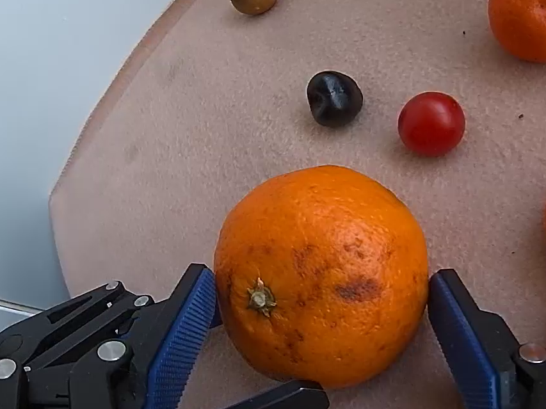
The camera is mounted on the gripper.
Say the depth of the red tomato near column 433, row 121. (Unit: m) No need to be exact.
Approximately 0.14 meters.
